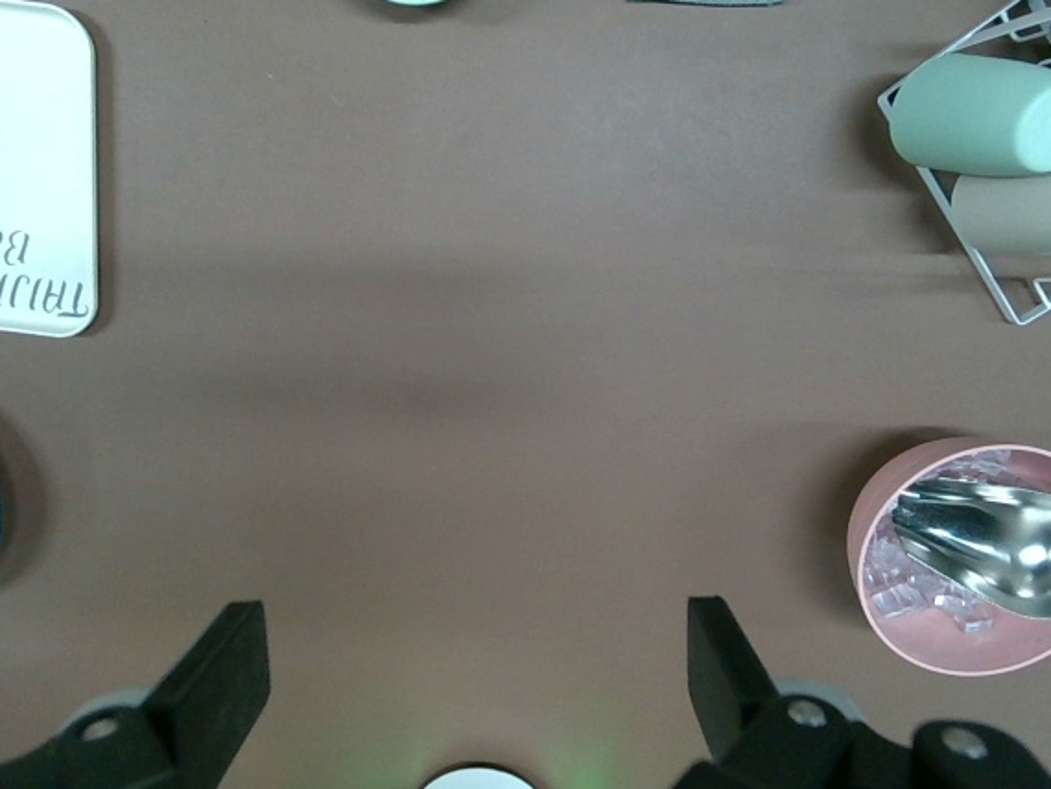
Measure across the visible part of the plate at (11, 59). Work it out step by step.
Real span ≈ 26.5 cm
Edges: (14, 0), (14, 330)
Span in the image = 330 - 0 = 330 px
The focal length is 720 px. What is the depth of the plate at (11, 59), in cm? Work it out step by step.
Distance from the camera = focal length * real span / span in the image = 720 * 26.5 / 330 = 57.8 cm
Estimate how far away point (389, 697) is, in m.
0.69
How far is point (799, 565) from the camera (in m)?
0.65
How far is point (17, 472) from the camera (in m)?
0.64
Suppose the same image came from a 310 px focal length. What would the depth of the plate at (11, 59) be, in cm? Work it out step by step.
Distance from the camera = focal length * real span / span in the image = 310 * 26.5 / 330 = 24.9 cm
